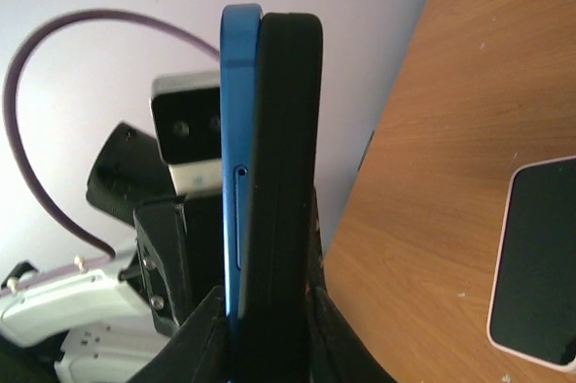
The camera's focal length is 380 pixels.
Q: in the end effector's frame, how should the end effector translate to align with the black rubbery phone case near [289, 55]?
(A) right 0.1in and up 2.3in
(B) right 0.1in and down 2.3in
(A)
